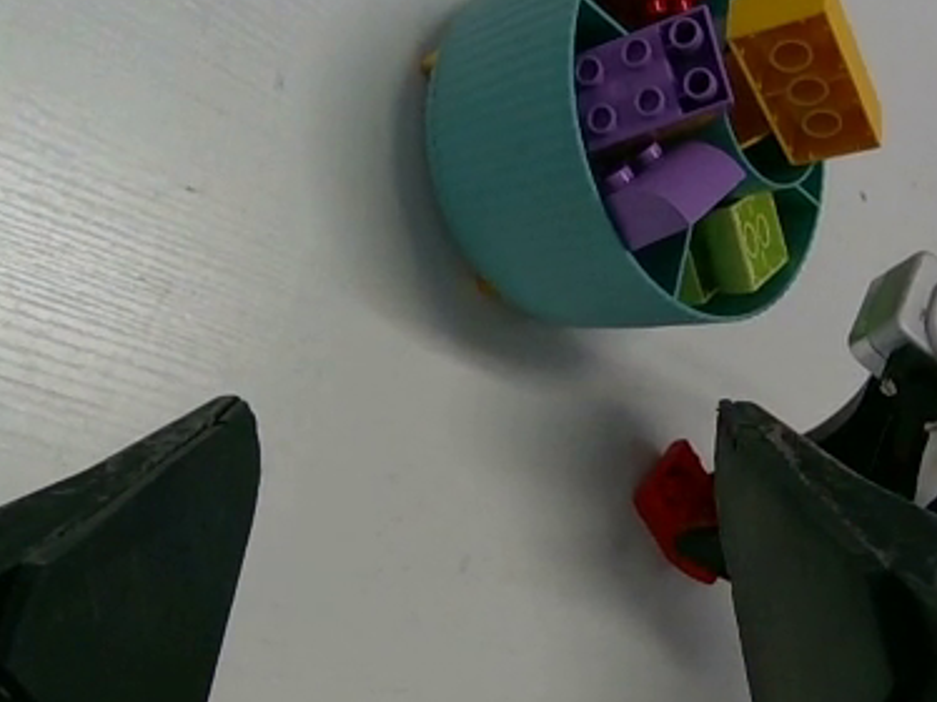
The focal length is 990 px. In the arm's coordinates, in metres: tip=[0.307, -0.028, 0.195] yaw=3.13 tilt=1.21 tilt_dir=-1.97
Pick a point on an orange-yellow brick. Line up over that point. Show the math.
Orange-yellow brick: at (790, 36)
Where the gripper would land: (47, 443)
Error right in the picture ~ 0.157 m
Error up in the picture ~ 0.124 m
Picture right, in the arm's axes = (cos(yaw), sin(yaw)) = (cos(3.13), sin(3.13)) = (-1.000, 0.012)
Picture up, in the arm's axes = (-sin(yaw), cos(yaw)) = (-0.012, -1.000)
Move = error right * picture right + error up * picture up = 0.157 * (-1.000, 0.012) + 0.124 * (-0.012, -1.000) = (-0.158, -0.122) m
Goal = tip + move = (0.307, -0.028) + (-0.158, -0.122) = (0.149, -0.150) m
Length of the move = sqrt((-0.158)**2 + (-0.122)**2) = 0.200 m
Lined up before the move (within 0.02 m)? 0.200 >= 0.02, so no
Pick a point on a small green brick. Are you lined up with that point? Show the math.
Small green brick: at (740, 239)
Where the gripper would land: (47, 443)
Error right in the picture ~ 0.191 m
Error up in the picture ~ 0.073 m
Picture right, in the arm's axes = (cos(yaw), sin(yaw)) = (cos(3.13), sin(3.13)) = (-1.000, 0.012)
Picture up, in the arm's axes = (-sin(yaw), cos(yaw)) = (-0.012, -1.000)
Move = error right * picture right + error up * picture up = 0.191 * (-1.000, 0.012) + 0.073 * (-0.012, -1.000) = (-0.192, -0.071) m
Goal = tip + move = (0.307, -0.028) + (-0.192, -0.071) = (0.115, -0.099) m
Length of the move = sqrt((-0.192)**2 + (-0.071)**2) = 0.205 m
Lined up (within 0.02 m)? 0.205 >= 0.02, so no
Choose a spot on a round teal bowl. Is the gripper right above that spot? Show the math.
Round teal bowl: at (522, 206)
Where the gripper would land: (47, 443)
Error right in the picture ~ 0.123 m
Error up in the picture ~ 0.079 m
Picture right, in the arm's axes = (cos(yaw), sin(yaw)) = (cos(3.13), sin(3.13)) = (-1.000, 0.012)
Picture up, in the arm's axes = (-sin(yaw), cos(yaw)) = (-0.012, -1.000)
Move = error right * picture right + error up * picture up = 0.123 * (-1.000, 0.012) + 0.079 * (-0.012, -1.000) = (-0.124, -0.078) m
Goal = tip + move = (0.307, -0.028) + (-0.124, -0.078) = (0.183, -0.106) m
Length of the move = sqrt((-0.124)**2 + (-0.078)**2) = 0.146 m
Lined up (within 0.02 m)? 0.146 >= 0.02, so no
